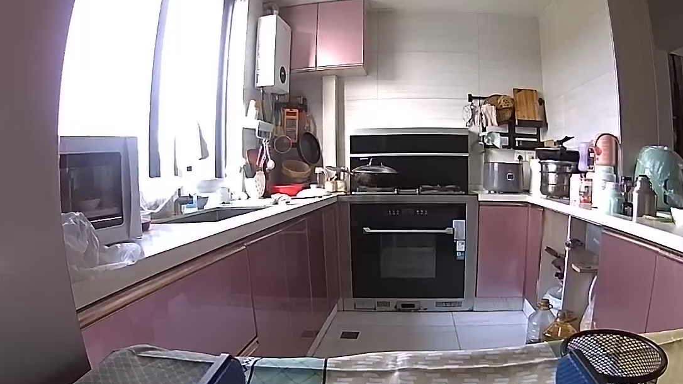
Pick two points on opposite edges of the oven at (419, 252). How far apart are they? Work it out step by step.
Real size ≈ 86.5 cm
Edges: (342, 252), (476, 252)
Size in pixels = 476 - 342 = 134 px
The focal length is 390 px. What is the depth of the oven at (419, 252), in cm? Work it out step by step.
Depth = focal length · real size / size in pixels = 390 · 86.5 / 134 = 251.8 cm
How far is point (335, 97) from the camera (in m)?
2.808
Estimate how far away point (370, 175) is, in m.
2.622
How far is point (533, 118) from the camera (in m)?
2.759
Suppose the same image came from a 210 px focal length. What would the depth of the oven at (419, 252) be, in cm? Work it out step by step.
Depth = focal length · real size / size in pixels = 210 · 86.5 / 134 = 135.6 cm
